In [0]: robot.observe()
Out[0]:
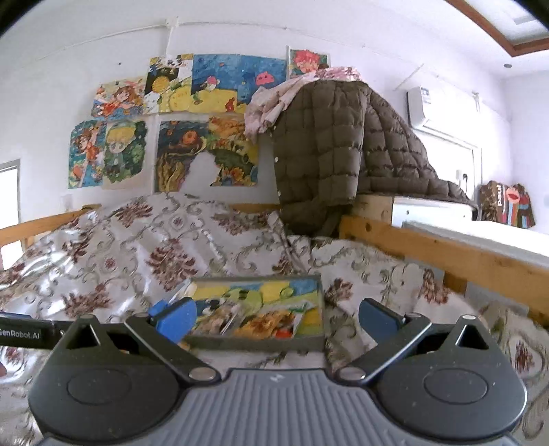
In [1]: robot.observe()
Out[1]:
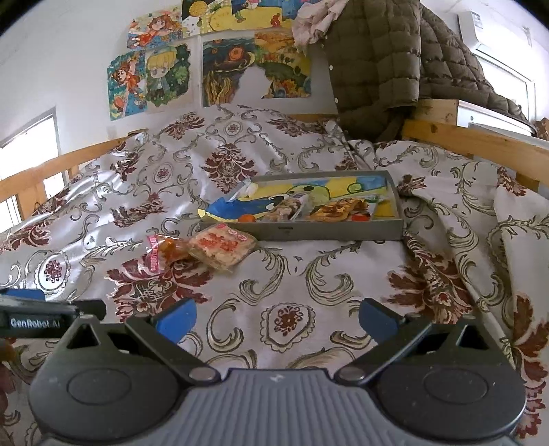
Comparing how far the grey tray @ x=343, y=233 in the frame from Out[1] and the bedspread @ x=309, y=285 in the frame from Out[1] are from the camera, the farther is the grey tray.
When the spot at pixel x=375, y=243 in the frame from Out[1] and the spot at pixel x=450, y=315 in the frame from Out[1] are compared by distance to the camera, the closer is the spot at pixel x=450, y=315 in the frame from Out[1].
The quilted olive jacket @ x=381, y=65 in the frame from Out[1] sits 24.1 inches from the camera.
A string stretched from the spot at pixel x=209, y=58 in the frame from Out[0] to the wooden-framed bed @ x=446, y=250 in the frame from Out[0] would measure 55.3 inches.
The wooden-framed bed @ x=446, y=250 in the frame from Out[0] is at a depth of 15.5 inches.
